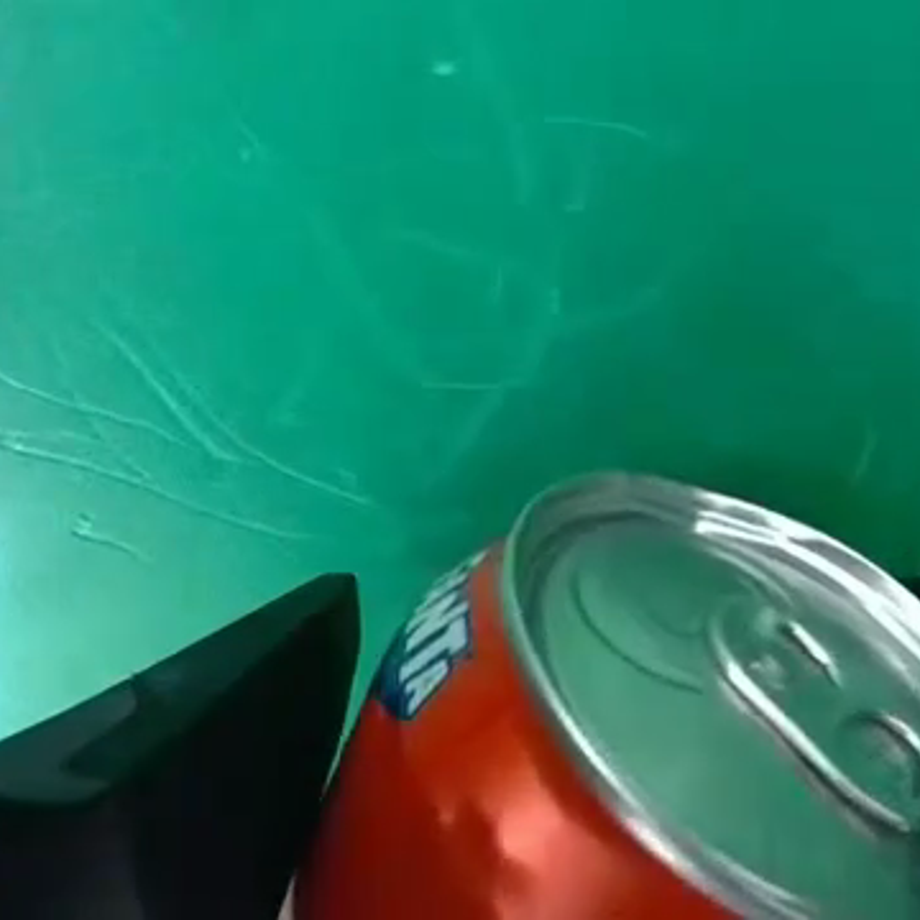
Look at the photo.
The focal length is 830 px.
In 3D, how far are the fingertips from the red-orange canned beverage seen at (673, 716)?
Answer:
around 37 millimetres
